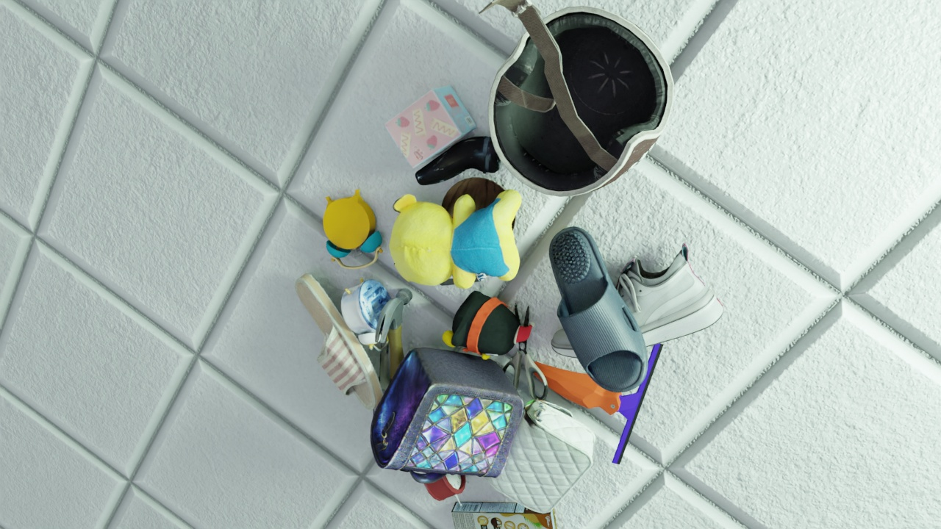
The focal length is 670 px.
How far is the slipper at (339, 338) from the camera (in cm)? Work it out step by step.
Opposite edges: (295, 283), (377, 405)
Physical size across the view ≈ 25.2 cm
Size in pixels = √((377 − 295)² + (405 − 283)²) = 147 px
Depth = focal length × physical size ÷ size in pixels = 670 × 25.2 ÷ 147 = 114.9 cm
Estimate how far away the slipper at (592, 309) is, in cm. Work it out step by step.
Opposite edges: (553, 236), (633, 391)
Physical size across the view ≈ 25.1 cm
Size in pixels = √((633 − 553)² + (391 − 236)²) = 174 px
Depth = focal length × physical size ÷ size in pixels = 670 × 25.1 ÷ 174 = 96.6 cm
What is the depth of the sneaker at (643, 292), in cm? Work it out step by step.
Opposite edges: (551, 342), (714, 292)
Physical size across the view ≈ 25.9 cm
Size in pixels = √((714 − 551)² + (342 − 292)²) = 170 px
Depth = focal length × physical size ÷ size in pixels = 670 × 25.9 ÷ 170 = 102.1 cm
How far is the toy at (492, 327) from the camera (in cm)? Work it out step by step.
Opposite edges: (454, 315), (526, 341)
Physical size across the view ≈ 12.3 cm
Size in pixels = √((526 − 454)² + (341 − 315)²) = 77 px
Depth = focal length × physical size ÷ size in pixels = 670 × 12.3 ÷ 77 = 107.0 cm
